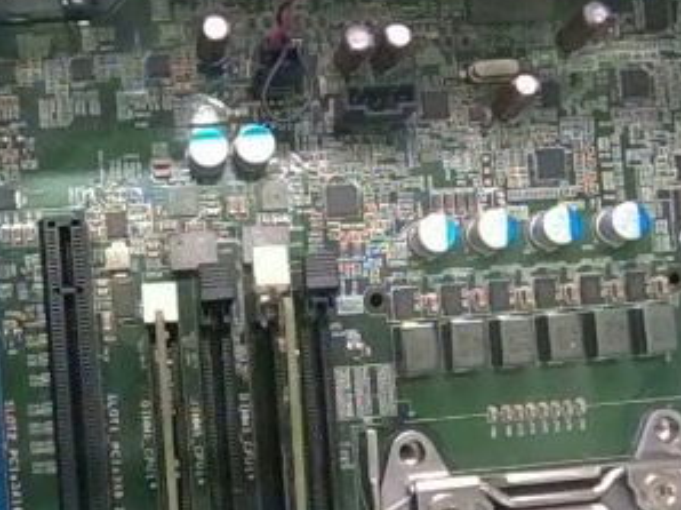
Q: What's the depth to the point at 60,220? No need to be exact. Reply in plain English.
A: The point at 60,220 sits about 173 mm away.
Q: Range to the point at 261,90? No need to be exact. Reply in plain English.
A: I'd estimate 189 mm.
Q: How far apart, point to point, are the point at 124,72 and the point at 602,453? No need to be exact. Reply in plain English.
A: Best guess: 129 mm.
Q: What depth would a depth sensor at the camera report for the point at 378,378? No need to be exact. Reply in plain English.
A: Approximately 190 mm.
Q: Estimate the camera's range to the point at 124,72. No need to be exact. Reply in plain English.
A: 189 mm from the camera.
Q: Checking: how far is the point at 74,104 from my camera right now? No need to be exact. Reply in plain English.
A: Its depth is about 186 mm.
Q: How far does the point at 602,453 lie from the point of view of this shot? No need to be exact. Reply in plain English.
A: It's 196 mm away.
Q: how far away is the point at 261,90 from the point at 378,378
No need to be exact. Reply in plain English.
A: ~64 mm
